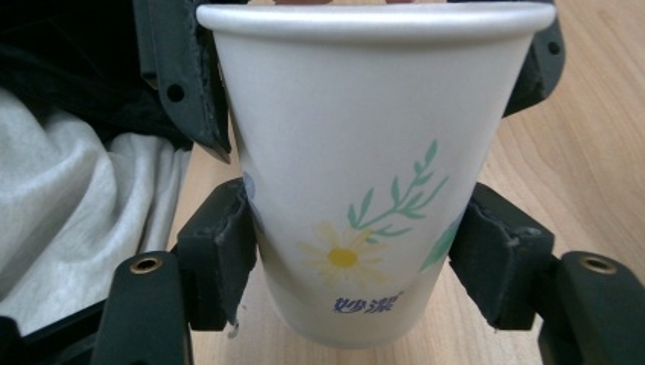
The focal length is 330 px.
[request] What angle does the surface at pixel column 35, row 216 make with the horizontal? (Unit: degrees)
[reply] 87
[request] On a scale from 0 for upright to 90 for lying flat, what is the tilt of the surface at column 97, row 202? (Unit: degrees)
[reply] 47
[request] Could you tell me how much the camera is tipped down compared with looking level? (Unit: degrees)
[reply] 54
